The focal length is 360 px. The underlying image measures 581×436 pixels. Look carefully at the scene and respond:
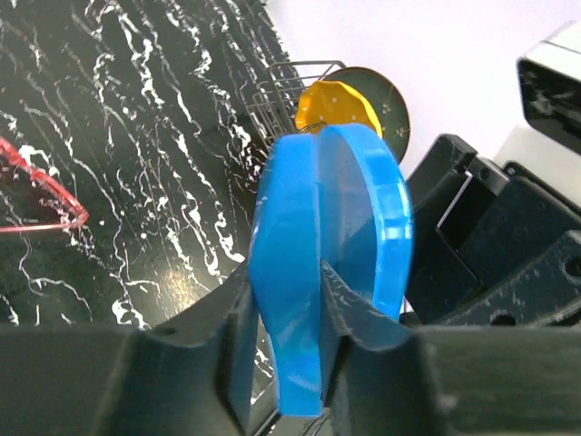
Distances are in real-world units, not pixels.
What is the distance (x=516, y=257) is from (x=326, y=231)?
0.086 meters

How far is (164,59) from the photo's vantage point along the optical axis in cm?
54.0

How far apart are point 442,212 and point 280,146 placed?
0.111m

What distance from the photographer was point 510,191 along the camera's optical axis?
0.161m

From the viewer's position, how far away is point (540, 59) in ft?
0.445

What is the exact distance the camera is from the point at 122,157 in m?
0.442

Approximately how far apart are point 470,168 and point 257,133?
1.618 feet

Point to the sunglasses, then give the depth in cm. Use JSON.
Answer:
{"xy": [41, 196], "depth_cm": 36.7}

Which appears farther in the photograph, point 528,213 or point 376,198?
point 528,213

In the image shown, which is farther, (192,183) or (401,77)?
(401,77)

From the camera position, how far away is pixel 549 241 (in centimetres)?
14.4

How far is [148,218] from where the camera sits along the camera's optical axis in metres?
0.441

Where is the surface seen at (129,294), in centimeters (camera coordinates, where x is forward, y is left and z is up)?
(39.6, 18.3, -8.3)

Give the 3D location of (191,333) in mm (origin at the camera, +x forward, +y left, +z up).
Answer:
(72, 21, -23)

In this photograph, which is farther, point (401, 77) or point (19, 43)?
point (401, 77)

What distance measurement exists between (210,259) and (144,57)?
12.28 inches

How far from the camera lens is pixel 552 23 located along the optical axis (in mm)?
586

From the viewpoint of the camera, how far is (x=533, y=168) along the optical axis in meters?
0.164
